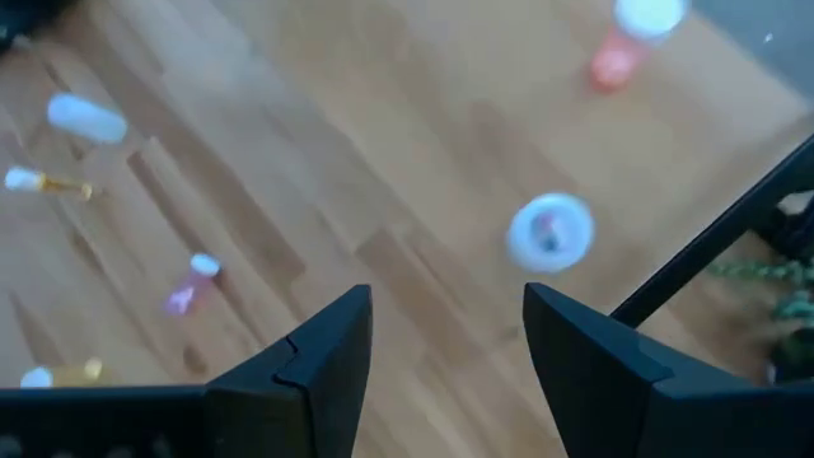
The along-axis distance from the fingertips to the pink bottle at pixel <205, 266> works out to 27 cm.
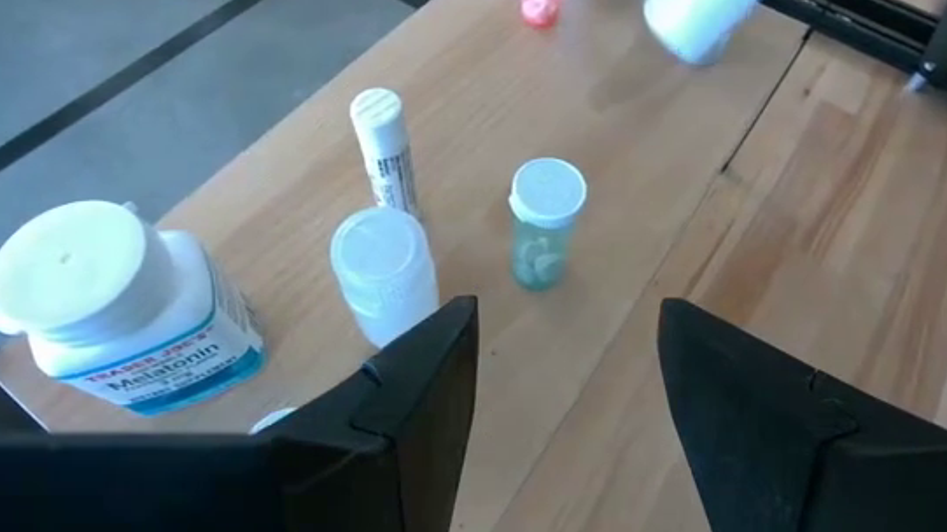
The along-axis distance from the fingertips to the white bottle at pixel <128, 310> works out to 4 cm.
